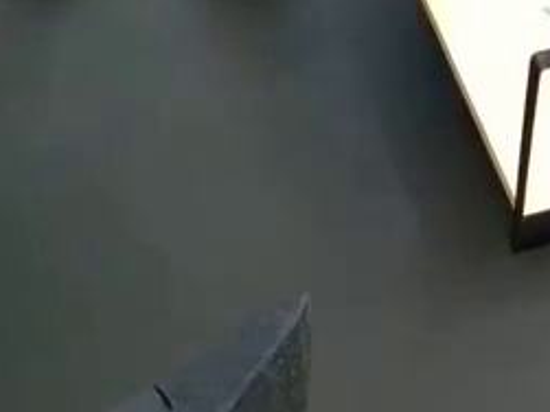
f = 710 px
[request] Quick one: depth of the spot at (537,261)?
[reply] About 45.2 centimetres
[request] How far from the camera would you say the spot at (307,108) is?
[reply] About 56.9 centimetres
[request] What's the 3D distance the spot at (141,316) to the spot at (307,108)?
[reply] About 20.3 centimetres
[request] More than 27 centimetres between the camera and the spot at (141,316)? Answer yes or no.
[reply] Yes
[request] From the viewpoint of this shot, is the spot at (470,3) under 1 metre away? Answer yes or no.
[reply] Yes
